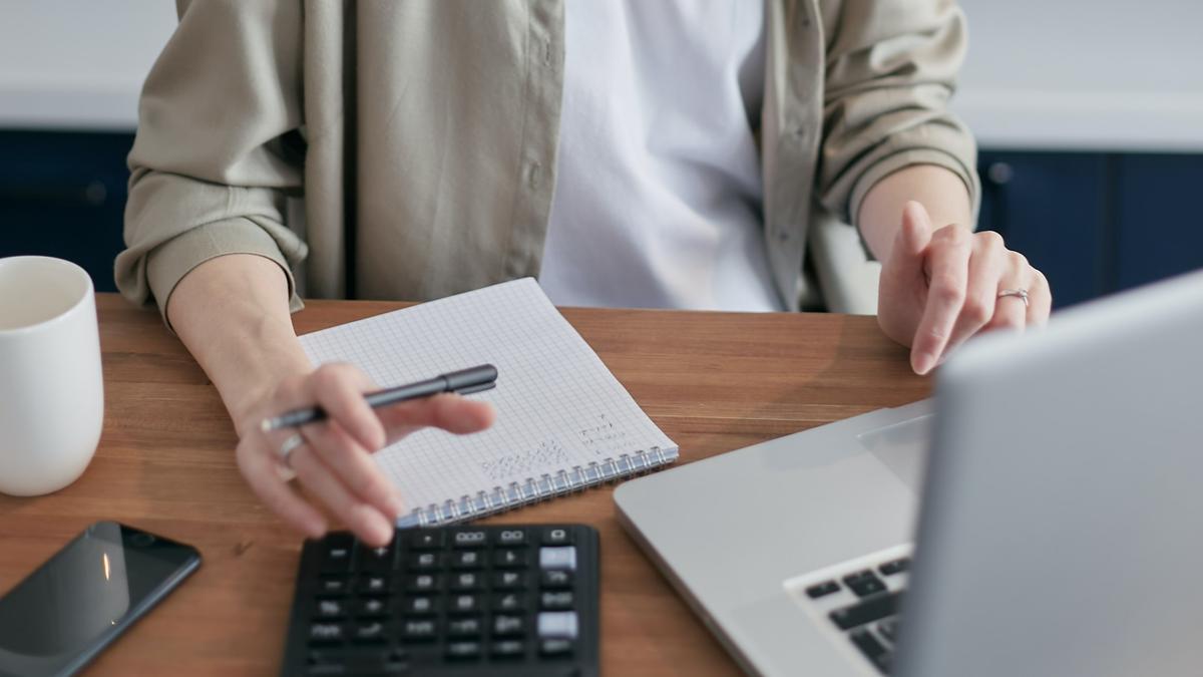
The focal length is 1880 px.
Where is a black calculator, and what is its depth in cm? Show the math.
Location: (447, 604)
Endpoints: (291, 616), (596, 594)
Span in the image = √((596 − 291)² + (616 − 594)²) = 306 px
Actual span ≈ 14.7 cm
Depth = focal length × actual span / span in the image = 1880 × 14.7 / 306 = 90.3 cm
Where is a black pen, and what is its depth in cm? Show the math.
Location: (398, 395)
Endpoints: (261, 426), (494, 373)
Span in the image = √((494 − 261)² + (426 − 373)²) = 239 px
Actual span ≈ 12.1 cm
Depth = focal length × actual span / span in the image = 1880 × 12.1 / 239 = 95.2 cm
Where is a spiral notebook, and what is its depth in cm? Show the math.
Location: (528, 401)
Endpoints: (305, 336), (669, 462)
Span in the image = √((669 − 305)² + (462 − 336)²) = 385 px
Actual span ≈ 22.0 cm
Depth = focal length × actual span / span in the image = 1880 × 22.0 / 385 = 107.4 cm
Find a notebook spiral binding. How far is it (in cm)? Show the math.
Location: (543, 488)
Endpoints: (419, 520), (676, 452)
Span in the image = √((676 − 419)² + (520 − 452)²) = 266 px
Actual span ≈ 14.2 cm
Depth = focal length × actual span / span in the image = 1880 × 14.2 / 266 = 100.4 cm
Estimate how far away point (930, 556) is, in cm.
70.1
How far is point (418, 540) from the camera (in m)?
0.941
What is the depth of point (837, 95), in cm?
141.0
